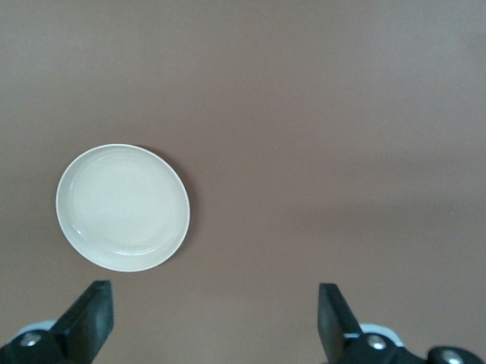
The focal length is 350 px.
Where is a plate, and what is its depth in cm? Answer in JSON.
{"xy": [123, 211], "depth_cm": 53.6}
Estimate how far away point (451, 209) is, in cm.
52.9
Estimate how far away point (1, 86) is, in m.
0.503
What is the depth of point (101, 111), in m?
0.508
